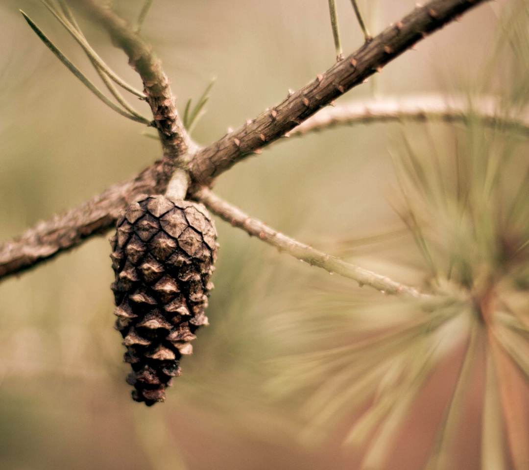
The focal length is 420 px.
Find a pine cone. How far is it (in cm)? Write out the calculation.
Pixel: (160, 287)
Edges: (150, 404), (169, 199)
Size in the image = √((169 − 150)² + (404 − 199)²) = 206 px
Physical size ≈ 4.8 cm
Distance from the camera = focal length × physical size ÷ size in the image = 420 × 4.8 ÷ 206 = 9.8 cm
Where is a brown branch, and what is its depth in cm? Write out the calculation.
Pixel: (301, 247)
Edges: (193, 195), (429, 296)
Size in the image = √((429 − 193)² + (296 − 195)²) = 257 px
Physical size ≈ 6.1 cm
Distance from the camera = focal length × physical size ÷ size in the image = 420 × 6.1 ÷ 257 = 10.0 cm
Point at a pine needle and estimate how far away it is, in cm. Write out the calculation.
Pixel: (79, 72)
Edges: (20, 11), (148, 123)
Size in the image = √((148 − 20)² + (123 − 11)²) = 170 px
Physical size ≈ 3.8 cm
Distance from the camera = focal length × physical size ÷ size in the image = 420 × 3.8 ÷ 170 = 9.4 cm
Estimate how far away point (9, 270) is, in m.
0.135
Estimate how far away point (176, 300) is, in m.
0.098
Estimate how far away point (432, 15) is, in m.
0.080
